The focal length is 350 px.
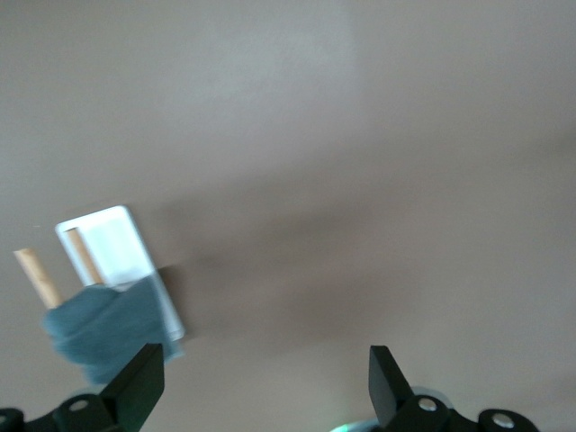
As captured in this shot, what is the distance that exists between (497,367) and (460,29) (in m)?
0.590

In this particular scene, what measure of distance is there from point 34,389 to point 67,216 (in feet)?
1.099

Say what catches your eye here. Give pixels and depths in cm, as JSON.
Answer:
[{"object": "rods", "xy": [38, 277], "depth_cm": 41.4}, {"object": "towel", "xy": [101, 328], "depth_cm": 45.8}]

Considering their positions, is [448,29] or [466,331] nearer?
[448,29]

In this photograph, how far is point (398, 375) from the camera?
122mm

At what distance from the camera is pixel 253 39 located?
456 millimetres

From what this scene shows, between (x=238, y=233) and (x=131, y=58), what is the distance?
0.915ft

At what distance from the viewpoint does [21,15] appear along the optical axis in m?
0.432

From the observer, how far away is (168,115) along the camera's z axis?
1.569ft

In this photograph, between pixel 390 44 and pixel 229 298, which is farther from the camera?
pixel 229 298

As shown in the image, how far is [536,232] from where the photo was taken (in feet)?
1.868

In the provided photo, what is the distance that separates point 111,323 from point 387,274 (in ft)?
1.376

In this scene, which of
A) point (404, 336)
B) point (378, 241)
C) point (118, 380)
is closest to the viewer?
point (118, 380)

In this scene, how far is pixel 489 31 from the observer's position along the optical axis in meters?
0.470

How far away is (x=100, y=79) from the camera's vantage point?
1.507ft

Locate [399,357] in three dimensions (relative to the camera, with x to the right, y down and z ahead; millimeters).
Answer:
(197, 250, 630)

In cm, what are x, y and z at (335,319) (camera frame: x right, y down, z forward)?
(7.6, 17.1, 59.7)

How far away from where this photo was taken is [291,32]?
1.496ft
